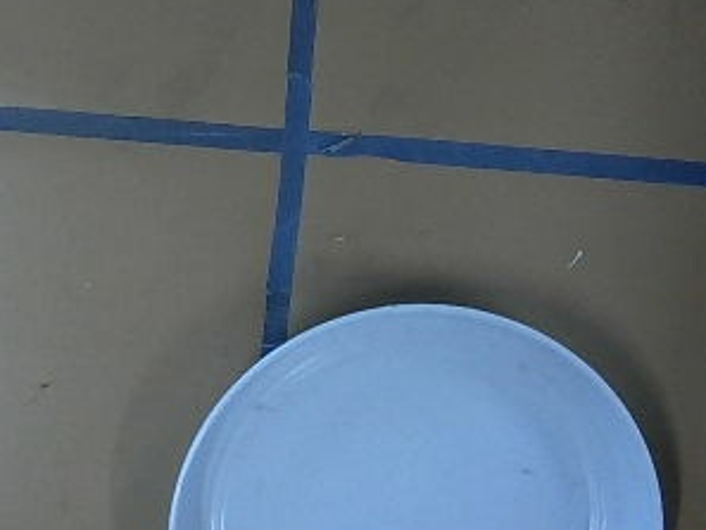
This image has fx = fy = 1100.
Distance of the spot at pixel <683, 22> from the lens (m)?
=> Looks like 0.446 meters.
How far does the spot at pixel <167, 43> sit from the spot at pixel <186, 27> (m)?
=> They're about 0.010 meters apart.
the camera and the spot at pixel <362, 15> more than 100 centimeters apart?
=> No
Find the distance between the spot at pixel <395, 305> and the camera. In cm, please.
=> About 46.0 centimeters from the camera.
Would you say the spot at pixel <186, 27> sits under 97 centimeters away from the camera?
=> Yes
